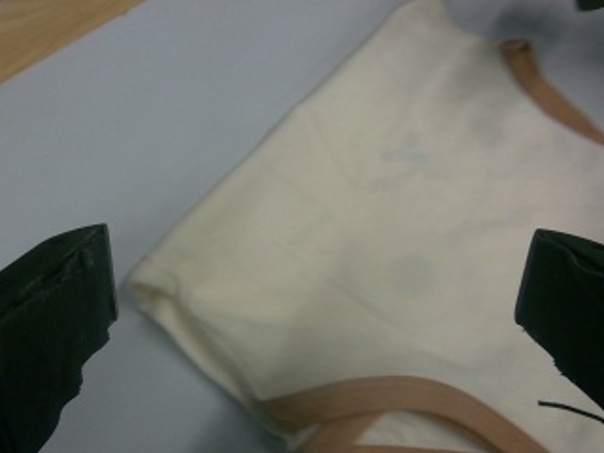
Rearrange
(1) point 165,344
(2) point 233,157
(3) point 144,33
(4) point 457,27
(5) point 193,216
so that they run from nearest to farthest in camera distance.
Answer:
(1) point 165,344 < (5) point 193,216 < (2) point 233,157 < (3) point 144,33 < (4) point 457,27

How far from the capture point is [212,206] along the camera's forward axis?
19.3 cm

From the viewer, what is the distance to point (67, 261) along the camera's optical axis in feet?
0.23

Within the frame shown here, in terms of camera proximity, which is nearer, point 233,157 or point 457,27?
point 233,157

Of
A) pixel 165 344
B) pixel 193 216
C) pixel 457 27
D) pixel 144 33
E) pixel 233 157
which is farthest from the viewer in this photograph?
pixel 457 27

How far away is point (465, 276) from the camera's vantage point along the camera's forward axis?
194mm

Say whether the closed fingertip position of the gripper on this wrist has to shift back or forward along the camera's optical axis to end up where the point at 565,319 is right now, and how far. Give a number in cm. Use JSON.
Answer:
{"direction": "back", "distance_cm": 3.7}

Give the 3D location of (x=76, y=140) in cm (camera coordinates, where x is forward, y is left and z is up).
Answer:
(20.1, 11.5, 4.4)

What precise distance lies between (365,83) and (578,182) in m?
0.13

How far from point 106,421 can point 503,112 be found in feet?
0.87

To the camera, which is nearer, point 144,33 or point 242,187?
point 242,187

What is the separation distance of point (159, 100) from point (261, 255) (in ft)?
0.36

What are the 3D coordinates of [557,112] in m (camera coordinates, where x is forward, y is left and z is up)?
(0.265, -0.159, 0.071)

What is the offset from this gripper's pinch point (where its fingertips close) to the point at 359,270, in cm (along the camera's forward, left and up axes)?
(7.4, -2.3, -1.3)

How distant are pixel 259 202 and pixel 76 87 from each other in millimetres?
125

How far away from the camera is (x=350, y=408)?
15.3 centimetres

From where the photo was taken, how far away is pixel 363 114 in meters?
0.24

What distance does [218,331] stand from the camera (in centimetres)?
16.4

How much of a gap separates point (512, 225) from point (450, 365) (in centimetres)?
8.5

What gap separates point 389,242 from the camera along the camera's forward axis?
198mm

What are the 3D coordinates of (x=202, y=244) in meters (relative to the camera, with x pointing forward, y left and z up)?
(0.183, 0.045, -0.008)

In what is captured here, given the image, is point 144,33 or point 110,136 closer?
point 110,136

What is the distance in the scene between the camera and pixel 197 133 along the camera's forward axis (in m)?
0.21

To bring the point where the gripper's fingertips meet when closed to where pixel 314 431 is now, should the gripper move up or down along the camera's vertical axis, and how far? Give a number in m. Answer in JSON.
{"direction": "down", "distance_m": 0.067}

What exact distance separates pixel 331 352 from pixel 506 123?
0.18 metres

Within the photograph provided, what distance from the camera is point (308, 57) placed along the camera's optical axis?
25.9cm

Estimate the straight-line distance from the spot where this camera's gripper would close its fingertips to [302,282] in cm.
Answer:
6.9
